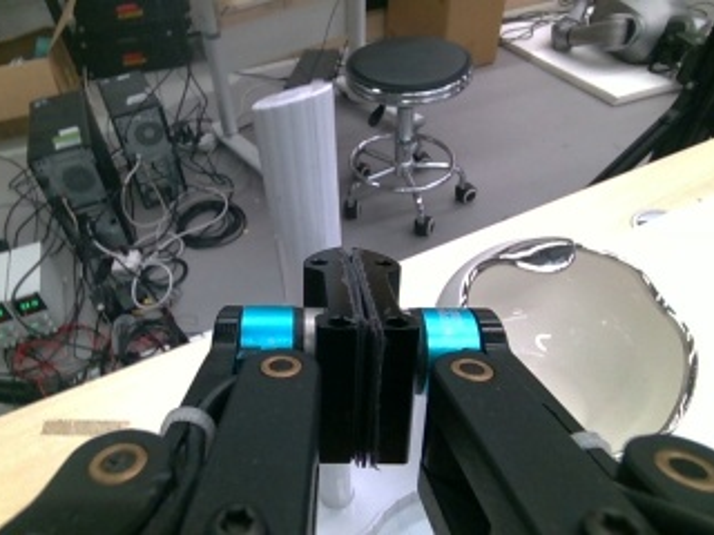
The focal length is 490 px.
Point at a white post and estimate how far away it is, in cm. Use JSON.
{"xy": [306, 190], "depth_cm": 12.7}
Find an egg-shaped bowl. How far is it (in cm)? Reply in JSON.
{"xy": [585, 335], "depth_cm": 30.3}
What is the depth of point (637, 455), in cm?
5.7
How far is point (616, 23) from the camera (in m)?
1.939
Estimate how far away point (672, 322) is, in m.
0.265
